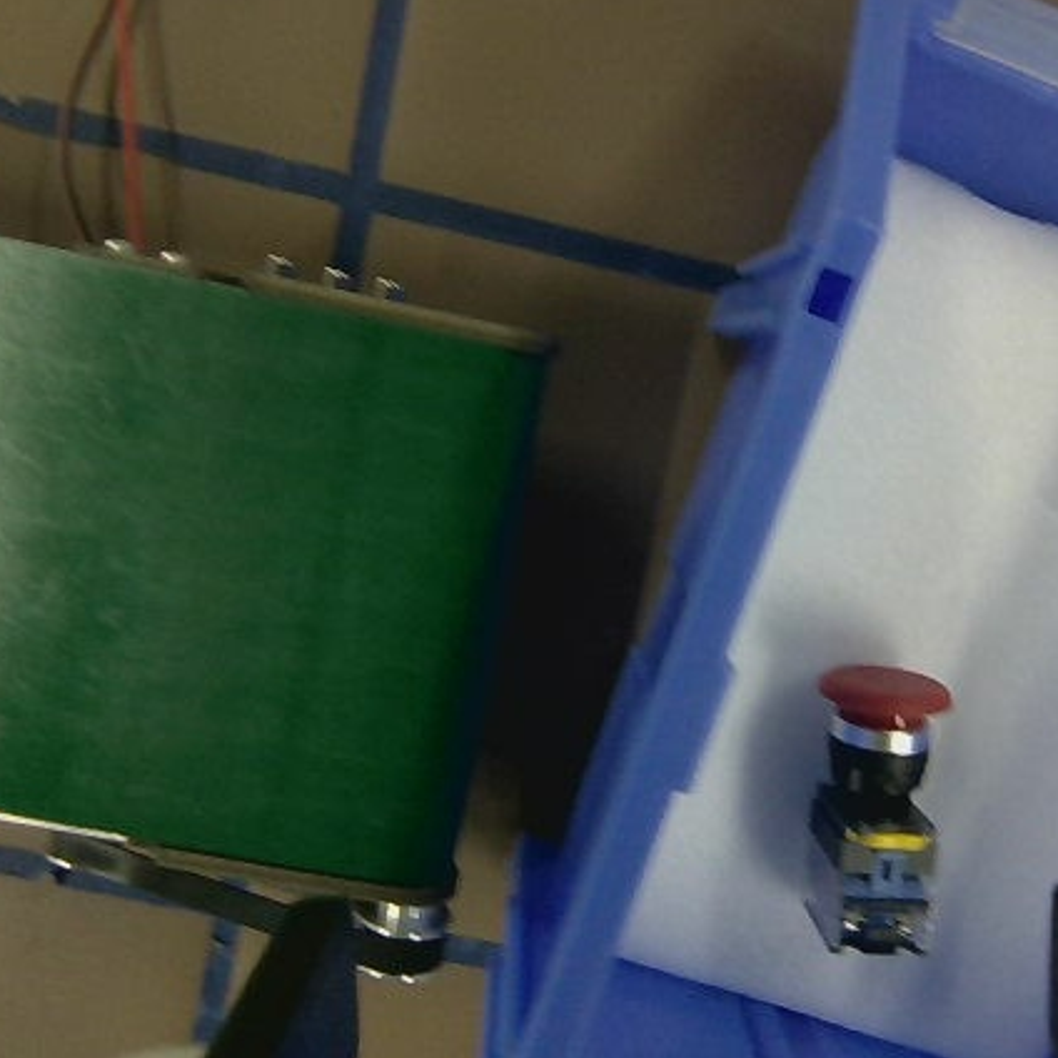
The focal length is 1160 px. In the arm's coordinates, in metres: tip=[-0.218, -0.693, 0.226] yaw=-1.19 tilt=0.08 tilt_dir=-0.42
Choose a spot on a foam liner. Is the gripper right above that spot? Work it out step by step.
Foam liner: pixel (1044, 485)
Spot straight below the gripper: (642, 744)
Error right in the image ~ 0.134 m
Error up in the image ~ 0.049 m
Image right, in the arm's axes = (cos(yaw), sin(yaw)) = (cos(-1.19), sin(-1.19)) = (0.372, -0.928)
Image up, in the arm's axes = (-sin(yaw), cos(yaw)) = (0.928, 0.372)
Move = error right * image right + error up * image up = 0.134 * (0.372, -0.928) + 0.049 * (0.928, 0.372) = (0.095, -0.106) m
Goal = tip + move = (-0.218, -0.693) + (0.095, -0.106) = (-0.123, -0.799) m
Length of the move = sqrt(0.095**2 + (-0.106)**2) = 0.142 m
Lined up (within 0.02 m)? 0.142 >= 0.02, so no
